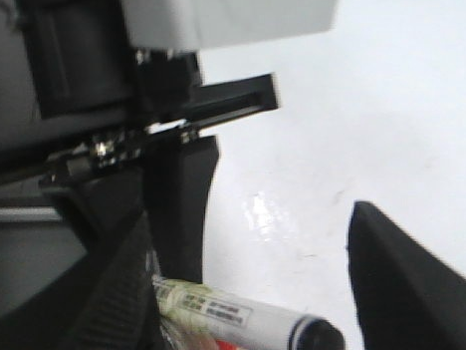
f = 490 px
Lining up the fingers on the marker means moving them 0.01 meters to the right and 0.03 meters down.
